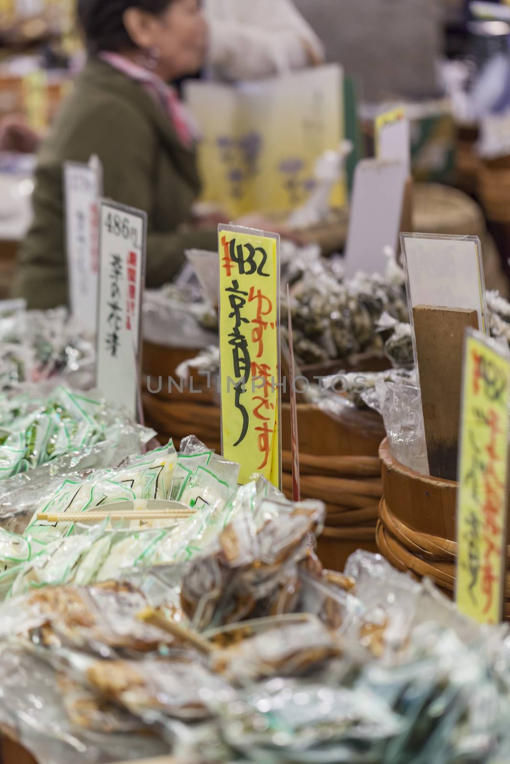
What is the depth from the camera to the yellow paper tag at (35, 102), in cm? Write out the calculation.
Opposite edges: (36, 69), (38, 134)
Physical size across the view ~ 20.9 cm
Size in the image = sqrt((38 - 36)**2 + (134 - 69)**2) = 65 px
Focal length ~ 1780 px
Distance = focal length * physical size / size in the image = 1780 * 20.9 / 65 = 572.3 cm
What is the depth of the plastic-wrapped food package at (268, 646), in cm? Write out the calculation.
Opposite edges: (214, 670), (336, 636)
Physical size across the view ~ 11.3 cm
Size in the image = sqrt((336 - 214)**2 + (670 - 636)**2) = 127 px
Distance = focal length * physical size / size in the image = 1780 * 11.3 / 127 = 158.4 cm
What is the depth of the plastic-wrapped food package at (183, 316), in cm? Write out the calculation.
Opposite edges: (142, 333), (216, 334)
Physical size across the view ~ 10.2 cm
Size in the image = sqrt((216 - 142)**2 + (334 - 333)**2) = 74 px
Distance = focal length * physical size / size in the image = 1780 * 10.2 / 74 = 245.4 cm
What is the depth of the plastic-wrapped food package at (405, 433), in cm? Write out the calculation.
Opposite edges: (403, 380), (415, 472)
Physical size across the view ~ 10.4 cm
Size in the image = sqrt((415 - 403)**2 + (472 - 380)**2) = 93 px
Distance = focal length * physical size / size in the image = 1780 * 10.4 / 93 = 199.1 cm
